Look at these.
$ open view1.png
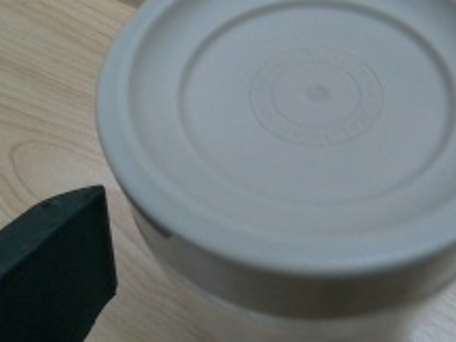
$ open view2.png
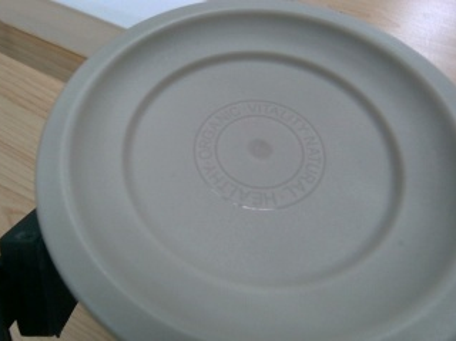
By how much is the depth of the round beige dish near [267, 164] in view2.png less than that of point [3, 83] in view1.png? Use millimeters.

138 mm.

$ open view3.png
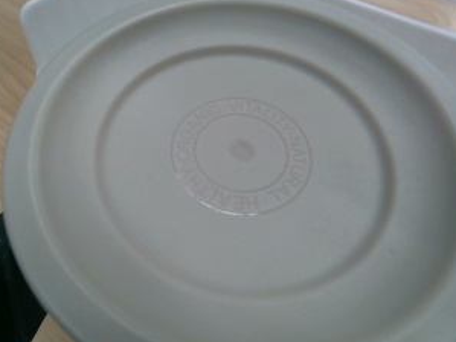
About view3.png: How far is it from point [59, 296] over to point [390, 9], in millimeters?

421 mm.

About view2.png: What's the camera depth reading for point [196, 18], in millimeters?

89 mm.

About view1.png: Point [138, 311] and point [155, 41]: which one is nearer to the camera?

Point [155, 41].

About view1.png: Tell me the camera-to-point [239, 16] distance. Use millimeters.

106 mm.

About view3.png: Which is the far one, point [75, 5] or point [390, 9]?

Point [390, 9].

